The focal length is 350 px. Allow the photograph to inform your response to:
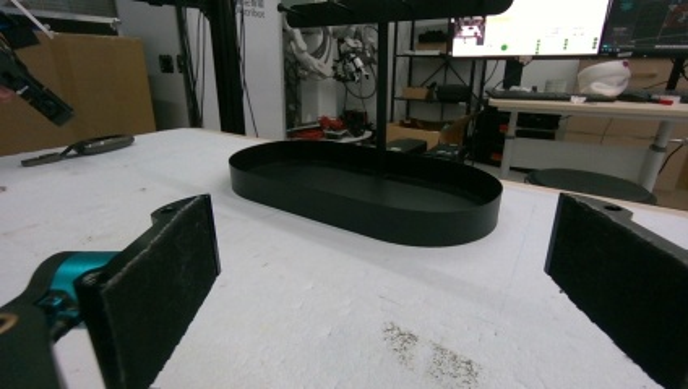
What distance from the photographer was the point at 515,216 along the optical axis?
323 millimetres

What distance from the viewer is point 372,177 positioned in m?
0.423

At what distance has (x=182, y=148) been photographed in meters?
0.570

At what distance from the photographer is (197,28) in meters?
1.838

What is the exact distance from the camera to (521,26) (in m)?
1.478

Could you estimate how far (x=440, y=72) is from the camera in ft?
10.353

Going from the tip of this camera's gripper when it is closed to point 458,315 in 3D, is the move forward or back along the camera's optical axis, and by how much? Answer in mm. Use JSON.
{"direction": "forward", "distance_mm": 86}

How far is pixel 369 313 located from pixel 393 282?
0.112 ft

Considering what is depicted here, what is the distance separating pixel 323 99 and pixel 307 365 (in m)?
3.344

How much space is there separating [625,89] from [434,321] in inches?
68.60

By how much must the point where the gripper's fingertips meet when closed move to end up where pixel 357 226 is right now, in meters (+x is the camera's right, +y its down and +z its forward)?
(0.003, 0.020, 0.176)

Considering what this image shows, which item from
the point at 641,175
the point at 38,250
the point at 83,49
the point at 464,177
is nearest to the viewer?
the point at 38,250

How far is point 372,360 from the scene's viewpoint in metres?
0.168

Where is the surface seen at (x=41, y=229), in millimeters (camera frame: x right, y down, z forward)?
(-256, 30, 296)

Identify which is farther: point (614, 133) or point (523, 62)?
point (614, 133)

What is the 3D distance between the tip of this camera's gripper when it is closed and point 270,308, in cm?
11.9

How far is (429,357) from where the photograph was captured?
0.555 ft

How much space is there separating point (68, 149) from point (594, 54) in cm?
174.6

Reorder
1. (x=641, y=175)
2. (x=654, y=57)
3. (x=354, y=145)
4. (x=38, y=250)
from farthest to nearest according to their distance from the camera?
(x=641, y=175) → (x=654, y=57) → (x=354, y=145) → (x=38, y=250)

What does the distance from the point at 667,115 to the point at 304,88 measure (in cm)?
277.7

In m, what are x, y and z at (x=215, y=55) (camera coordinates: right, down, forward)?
(-0.520, -0.559, 1.421)

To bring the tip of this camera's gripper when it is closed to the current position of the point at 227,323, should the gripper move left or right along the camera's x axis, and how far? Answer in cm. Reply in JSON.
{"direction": "left", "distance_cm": 7.2}

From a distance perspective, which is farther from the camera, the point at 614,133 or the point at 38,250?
the point at 614,133

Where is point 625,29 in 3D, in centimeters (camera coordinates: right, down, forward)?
(110.6, -64.4, 137.4)

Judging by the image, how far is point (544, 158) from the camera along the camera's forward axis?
1731 millimetres

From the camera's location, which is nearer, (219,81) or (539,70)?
(219,81)

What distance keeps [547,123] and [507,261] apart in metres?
2.377
